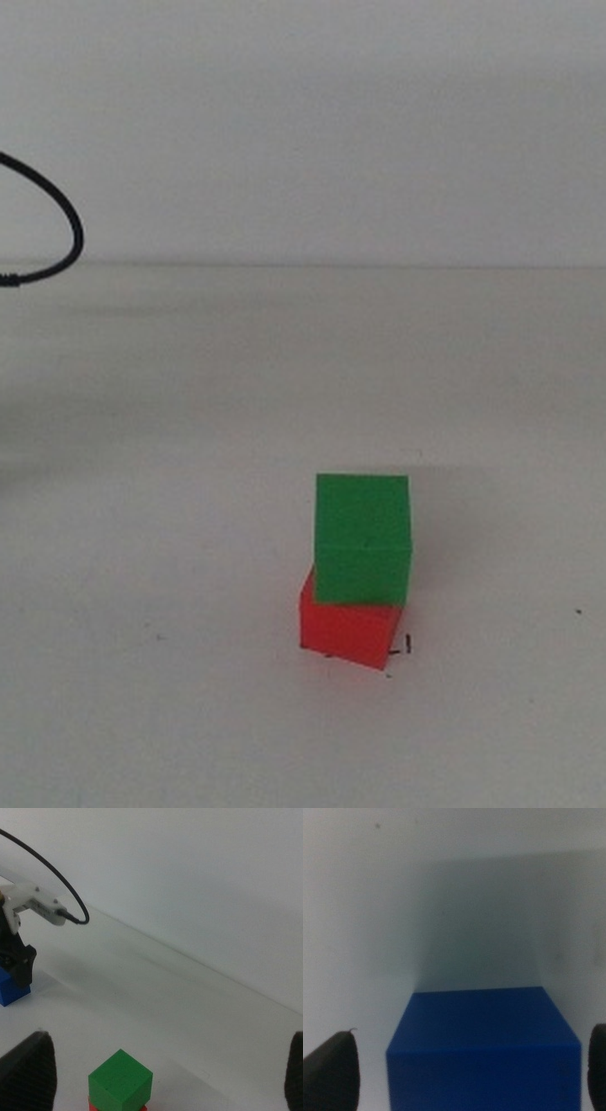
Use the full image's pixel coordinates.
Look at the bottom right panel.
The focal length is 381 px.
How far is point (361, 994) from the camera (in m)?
0.148
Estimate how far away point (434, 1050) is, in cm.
10.6
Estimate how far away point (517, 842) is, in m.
0.137
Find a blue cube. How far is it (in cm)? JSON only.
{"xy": [483, 1050], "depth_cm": 10.6}
